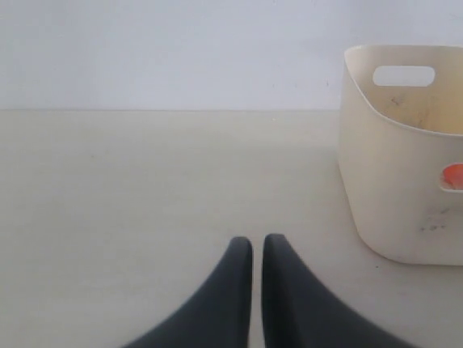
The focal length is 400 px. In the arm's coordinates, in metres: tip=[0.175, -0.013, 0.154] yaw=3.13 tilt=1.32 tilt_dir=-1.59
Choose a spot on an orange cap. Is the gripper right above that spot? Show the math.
Orange cap: pixel (462, 174)
Where the gripper would land: below the picture
Gap right in the picture ≈ 0.246 m
Gap up in the picture ≈ 0.309 m
Picture right, in the arm's axes = (cos(yaw), sin(yaw)) = (cos(3.13), sin(3.13)) = (-1.000, 0.012)
Picture up, in the arm's axes = (-sin(yaw), cos(yaw)) = (-0.012, -1.000)
Move = gap right × picture right + gap up × picture up = 0.246 × (-1.000, 0.012) + 0.309 × (-0.012, -1.000) = (-0.250, -0.306) m
Target = tip + move = (0.175, -0.013) + (-0.250, -0.306) = (-0.075, -0.319) m
Length of the move = √((-0.250)² + (-0.306)²) = 0.395 m
Lined up (within 0.02 m)? 0.395 ≥ 0.02, so no
